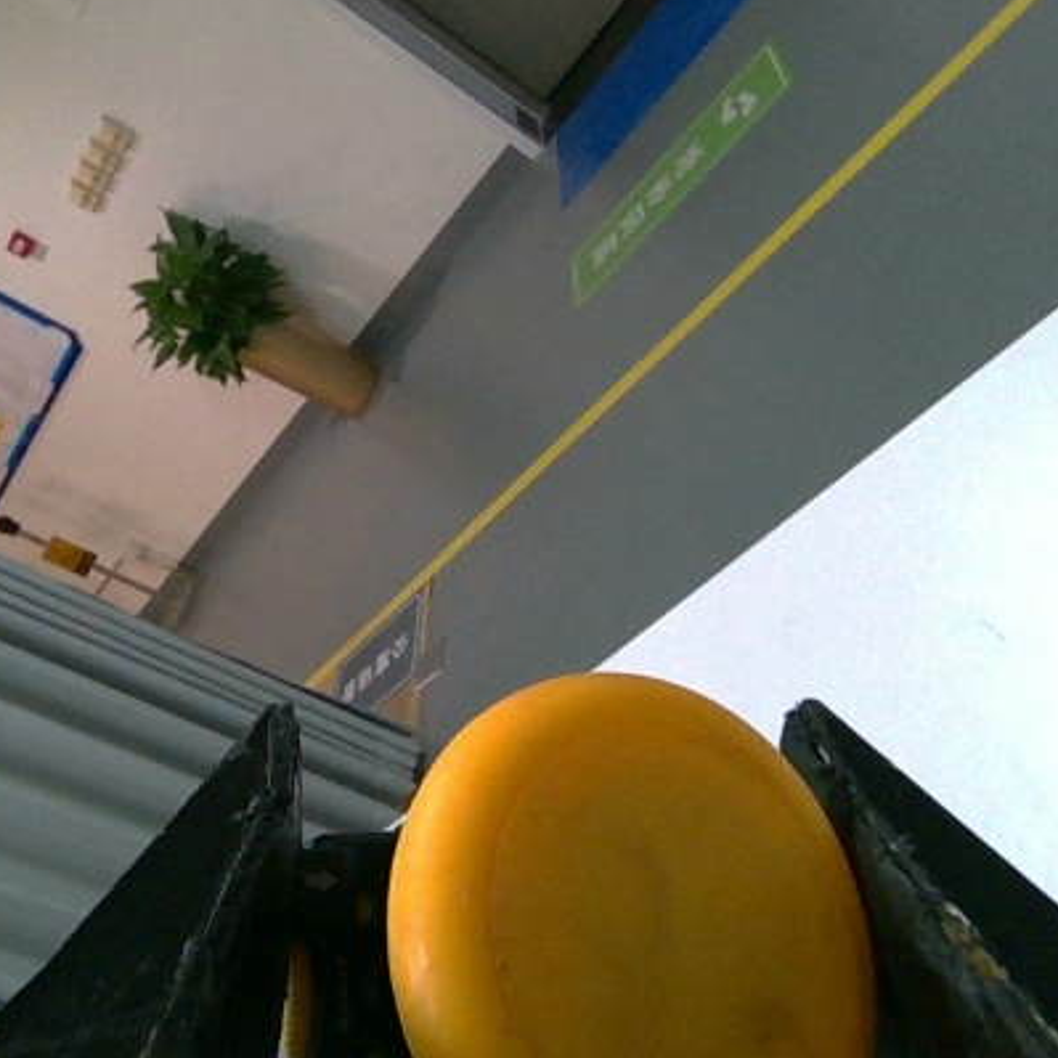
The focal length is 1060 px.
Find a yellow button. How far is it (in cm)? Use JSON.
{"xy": [629, 932], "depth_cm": 7.6}
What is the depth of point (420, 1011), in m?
0.075
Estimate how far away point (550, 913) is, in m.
0.076
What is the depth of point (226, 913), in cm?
7.2
